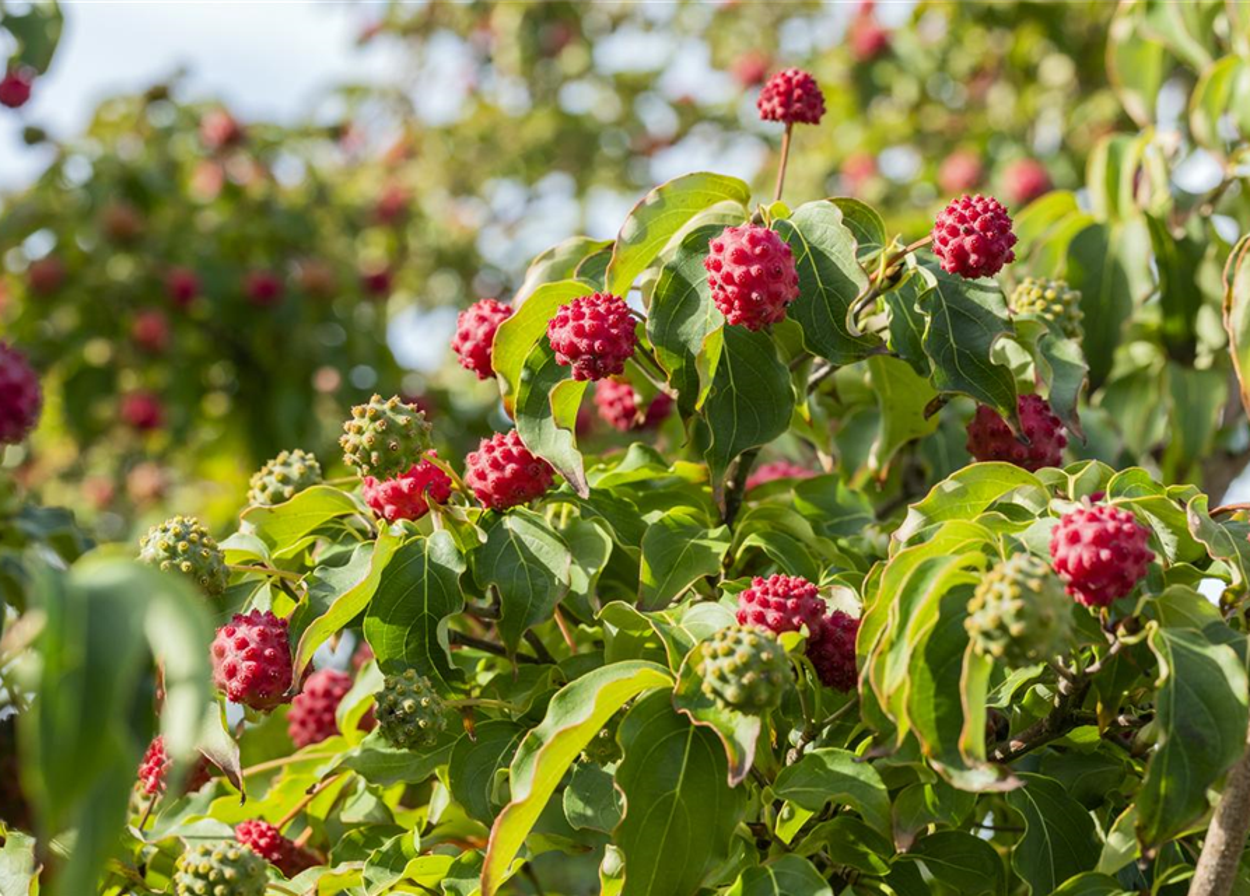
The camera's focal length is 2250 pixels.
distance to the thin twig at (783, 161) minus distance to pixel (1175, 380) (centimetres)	-18
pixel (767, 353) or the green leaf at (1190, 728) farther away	pixel (767, 353)
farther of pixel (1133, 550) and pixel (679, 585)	pixel (679, 585)
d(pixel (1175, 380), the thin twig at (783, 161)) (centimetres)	23
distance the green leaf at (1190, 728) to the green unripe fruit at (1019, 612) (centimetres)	4
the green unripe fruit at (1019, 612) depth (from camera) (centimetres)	43
